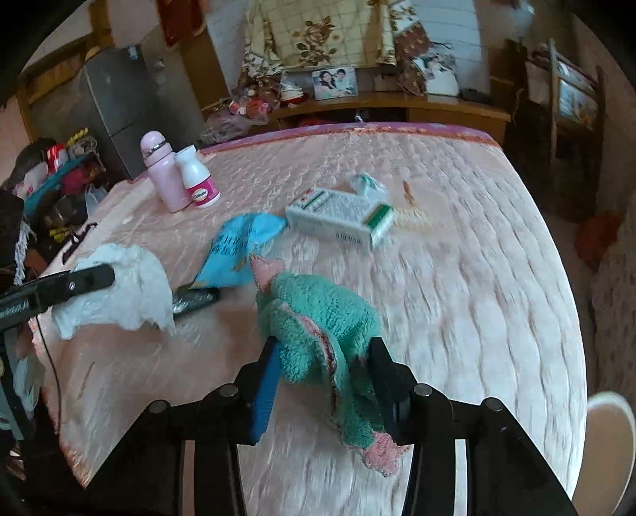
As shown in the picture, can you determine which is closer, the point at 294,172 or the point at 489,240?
the point at 489,240

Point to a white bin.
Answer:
(608,437)

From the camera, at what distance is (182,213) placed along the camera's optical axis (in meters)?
0.39

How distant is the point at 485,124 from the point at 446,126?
743 millimetres

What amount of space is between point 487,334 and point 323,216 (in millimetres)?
177

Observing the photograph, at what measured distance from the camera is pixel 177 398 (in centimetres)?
16.4

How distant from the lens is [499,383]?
0.12 m

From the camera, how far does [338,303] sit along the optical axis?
12.2 cm

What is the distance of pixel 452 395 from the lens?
130mm

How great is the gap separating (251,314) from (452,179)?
312 millimetres

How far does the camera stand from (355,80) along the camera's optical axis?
1027 millimetres

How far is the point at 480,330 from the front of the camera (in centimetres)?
15.3

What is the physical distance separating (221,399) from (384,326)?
5.16 inches

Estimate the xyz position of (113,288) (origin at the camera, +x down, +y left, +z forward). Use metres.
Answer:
(0.005, 0.162, 0.141)

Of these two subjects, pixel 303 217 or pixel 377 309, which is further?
pixel 303 217

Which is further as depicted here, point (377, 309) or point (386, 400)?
point (377, 309)

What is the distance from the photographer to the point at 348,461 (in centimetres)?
11.9

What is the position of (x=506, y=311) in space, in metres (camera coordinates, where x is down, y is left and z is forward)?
(0.024, -0.150, 0.155)

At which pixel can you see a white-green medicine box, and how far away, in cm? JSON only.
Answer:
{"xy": [341, 218], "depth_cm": 22.1}
